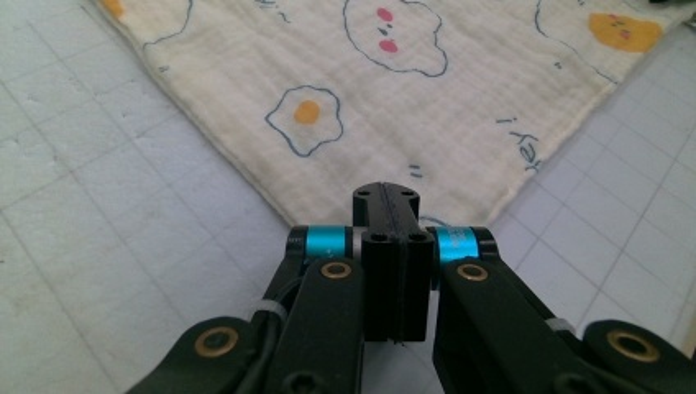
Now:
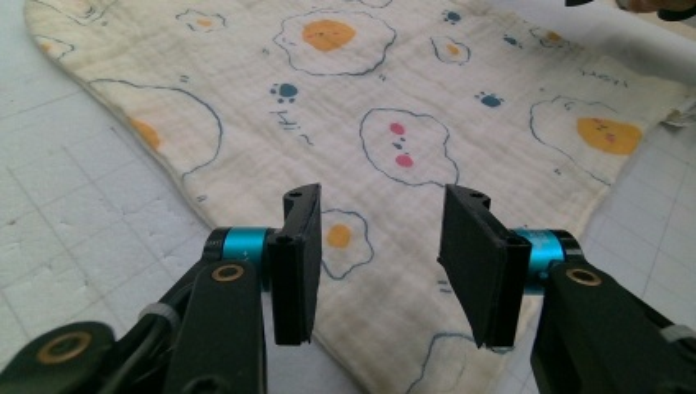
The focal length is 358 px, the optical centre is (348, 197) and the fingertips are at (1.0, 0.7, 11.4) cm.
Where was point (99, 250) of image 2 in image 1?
[68, 127]
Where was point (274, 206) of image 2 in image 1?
[243, 85]
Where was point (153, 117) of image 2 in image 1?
out of view
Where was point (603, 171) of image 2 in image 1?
[610, 68]
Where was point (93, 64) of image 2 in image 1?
out of view
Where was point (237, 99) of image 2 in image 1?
out of view
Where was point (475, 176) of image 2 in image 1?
[465, 67]
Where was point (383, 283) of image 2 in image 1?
[350, 162]
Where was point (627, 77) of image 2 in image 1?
out of view
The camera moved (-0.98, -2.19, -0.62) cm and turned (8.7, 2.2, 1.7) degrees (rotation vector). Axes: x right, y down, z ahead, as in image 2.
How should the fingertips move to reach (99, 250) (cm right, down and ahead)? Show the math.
Same point in image 1: (68, 127)
Lens distortion: small
With the camera's turn undone = (68, 127) rotated by (-8.7, -2.2, -1.7) degrees = (49, 190)
Parallax in y = 190 - 250 = -60 px
Pixels from centre = 190 - 197 = -7 px
Depth = (focal length * move down - pixels from centre * move ahead) / parallax = (358 * (-2.19) - (-7) * (-0.62)) / (-60) = (-784.02 - 4.34) / (-60) = -788.36 / (-60) = 13.1 cm
Right of the camera = (x - centre x) * depth / focal length = (99 - 348) * 13.1 / 358 = -9.1 cm
Down from the camera = (y - centre y) * depth / focal length = (250 - 197) * 13.1 / 358 = 1.9 cm
From the fingertips = (right, down, depth) - fingertips = (-9.1, 1.9, 13.1) - (1.0, 0.7, 11.4) = (-10.1, 1.2, 1.7) cm
Between the fingers? no
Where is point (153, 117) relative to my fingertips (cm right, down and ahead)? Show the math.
Same point in image 1: out of view, so can't triangulate
Estimated depth ≈ 16.7 cm
Right of the camera = (x - centre x) * depth / focal length = (153 - 348) * 16.7 / 358 = -9.1 cm
Down from the camera = (y - centre y) * depth / focal length = (117 - 197) * 16.7 / 358 = -3.7 cm
From the fingertips = (right, down, depth) - fingertips = (-9.1, -3.7, 16.7) - (1.0, 0.7, 11.4) = (-10.1, -4.4, 5.3) cm
Between the fingers? no
